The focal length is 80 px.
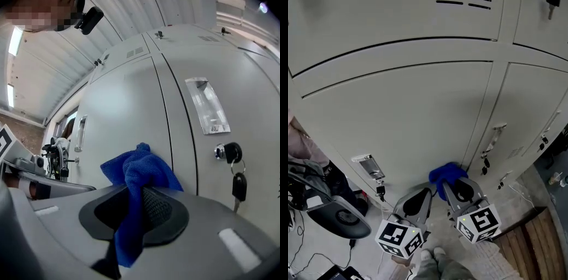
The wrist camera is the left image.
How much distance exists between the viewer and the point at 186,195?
0.06m

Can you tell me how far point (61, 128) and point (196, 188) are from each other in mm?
3423

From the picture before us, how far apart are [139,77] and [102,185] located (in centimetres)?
24.2

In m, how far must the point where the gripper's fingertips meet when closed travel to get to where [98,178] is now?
0.08

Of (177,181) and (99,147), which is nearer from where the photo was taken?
(177,181)

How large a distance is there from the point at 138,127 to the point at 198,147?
9.2 cm

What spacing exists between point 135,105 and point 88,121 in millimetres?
143

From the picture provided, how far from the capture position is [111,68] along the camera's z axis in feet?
0.79

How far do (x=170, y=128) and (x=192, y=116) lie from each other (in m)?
0.04

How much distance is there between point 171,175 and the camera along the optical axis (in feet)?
0.34

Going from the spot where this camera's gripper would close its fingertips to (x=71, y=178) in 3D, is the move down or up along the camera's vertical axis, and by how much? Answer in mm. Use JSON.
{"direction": "down", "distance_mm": 57}

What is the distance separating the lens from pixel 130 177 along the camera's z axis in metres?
0.10

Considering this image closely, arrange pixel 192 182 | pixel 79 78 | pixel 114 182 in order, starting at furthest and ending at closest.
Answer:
pixel 79 78 > pixel 114 182 > pixel 192 182

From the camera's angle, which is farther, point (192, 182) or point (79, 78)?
point (79, 78)

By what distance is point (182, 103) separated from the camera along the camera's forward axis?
115 mm

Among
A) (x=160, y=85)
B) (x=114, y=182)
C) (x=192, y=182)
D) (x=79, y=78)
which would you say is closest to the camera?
(x=192, y=182)

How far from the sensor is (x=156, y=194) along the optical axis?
0.07 meters

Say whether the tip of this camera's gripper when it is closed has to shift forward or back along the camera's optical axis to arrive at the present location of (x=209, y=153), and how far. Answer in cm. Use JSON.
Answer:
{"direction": "back", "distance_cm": 1.9}

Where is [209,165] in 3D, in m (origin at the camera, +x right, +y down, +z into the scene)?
(0.086, 0.031, 0.083)

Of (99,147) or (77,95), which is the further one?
(77,95)

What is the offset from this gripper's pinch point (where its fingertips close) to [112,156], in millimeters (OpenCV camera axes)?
(-36, -25, 34)

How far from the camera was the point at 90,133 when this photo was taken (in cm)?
18.3

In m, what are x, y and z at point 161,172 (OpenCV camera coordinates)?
(0.028, 0.042, 0.102)

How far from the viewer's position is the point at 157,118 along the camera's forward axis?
12.6 cm

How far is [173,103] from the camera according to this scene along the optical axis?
0.12 metres

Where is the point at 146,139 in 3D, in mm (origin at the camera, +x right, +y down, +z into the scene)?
(10, 0, 124)

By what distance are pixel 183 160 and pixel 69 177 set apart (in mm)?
291
